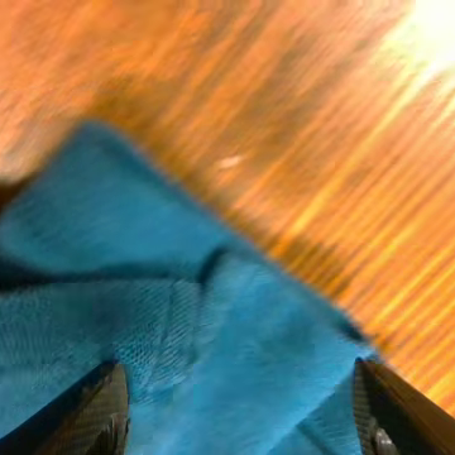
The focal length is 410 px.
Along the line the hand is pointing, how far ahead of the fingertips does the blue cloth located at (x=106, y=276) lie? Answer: 25 mm along the approach axis.
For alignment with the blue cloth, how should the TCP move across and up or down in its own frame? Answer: The move is 40 mm to the left and 12 mm up.
